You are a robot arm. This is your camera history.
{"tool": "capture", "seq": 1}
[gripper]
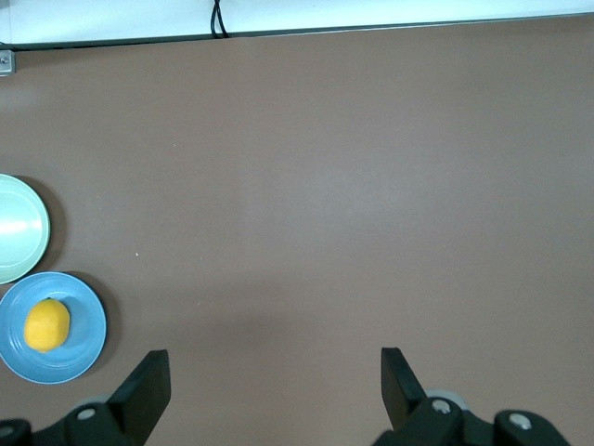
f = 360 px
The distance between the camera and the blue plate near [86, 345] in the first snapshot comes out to 641 millimeters.
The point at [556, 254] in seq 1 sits 644 millimeters from the camera.
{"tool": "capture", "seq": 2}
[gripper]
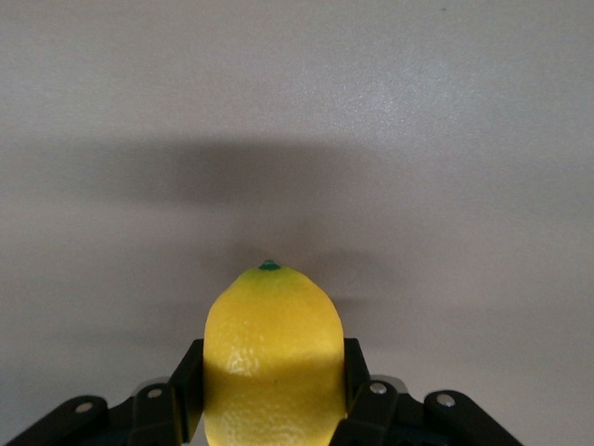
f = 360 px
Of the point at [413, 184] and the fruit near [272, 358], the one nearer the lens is the fruit near [272, 358].
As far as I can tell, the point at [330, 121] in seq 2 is 161 millimeters from the camera.
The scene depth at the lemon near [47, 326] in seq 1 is 598 millimeters.
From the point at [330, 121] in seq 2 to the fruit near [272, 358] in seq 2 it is 102 millimeters.
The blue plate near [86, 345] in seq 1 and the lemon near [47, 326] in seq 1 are 76 millimeters apart.
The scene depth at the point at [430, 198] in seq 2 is 167 millimeters.
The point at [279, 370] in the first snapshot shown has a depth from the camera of 650 millimeters.
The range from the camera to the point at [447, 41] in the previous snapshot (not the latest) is 648 millimeters.
